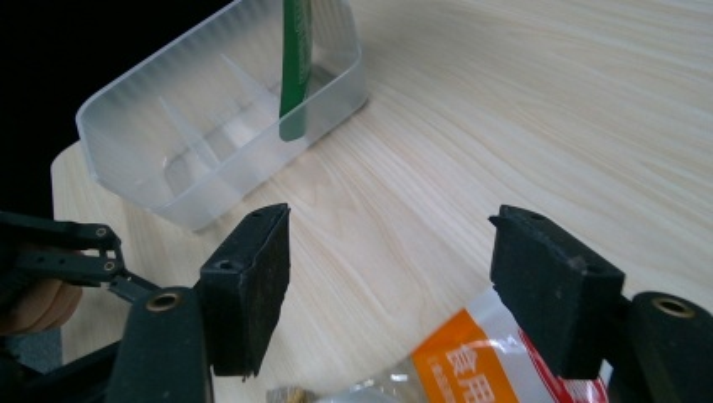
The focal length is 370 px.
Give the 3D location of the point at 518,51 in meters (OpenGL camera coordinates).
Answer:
(0.151, 0.140, -0.337)

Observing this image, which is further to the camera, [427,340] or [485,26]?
[485,26]

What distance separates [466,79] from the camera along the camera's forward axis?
0.336 m

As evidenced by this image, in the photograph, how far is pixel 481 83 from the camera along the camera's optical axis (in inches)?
12.89

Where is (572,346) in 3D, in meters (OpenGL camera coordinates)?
(0.041, -0.028, -0.069)

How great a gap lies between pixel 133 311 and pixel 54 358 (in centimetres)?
142.4

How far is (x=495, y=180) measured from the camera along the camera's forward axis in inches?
10.53

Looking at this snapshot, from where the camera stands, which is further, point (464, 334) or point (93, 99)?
point (93, 99)

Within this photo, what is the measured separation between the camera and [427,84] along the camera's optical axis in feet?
1.140

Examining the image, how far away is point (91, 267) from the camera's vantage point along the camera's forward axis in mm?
202

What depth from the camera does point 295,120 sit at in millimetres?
306

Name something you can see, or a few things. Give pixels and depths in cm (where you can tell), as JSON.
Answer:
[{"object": "clear plastic bin", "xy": [209, 136]}, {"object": "orange packet", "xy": [471, 360], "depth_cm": 16.8}, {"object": "green snack bag", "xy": [298, 69], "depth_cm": 28.2}]

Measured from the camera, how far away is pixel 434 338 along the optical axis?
178 millimetres

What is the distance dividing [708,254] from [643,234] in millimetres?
30

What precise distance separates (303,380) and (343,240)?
0.099 m

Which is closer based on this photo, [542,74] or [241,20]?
[542,74]

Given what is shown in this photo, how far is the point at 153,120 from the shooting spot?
368mm

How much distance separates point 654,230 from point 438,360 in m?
0.157
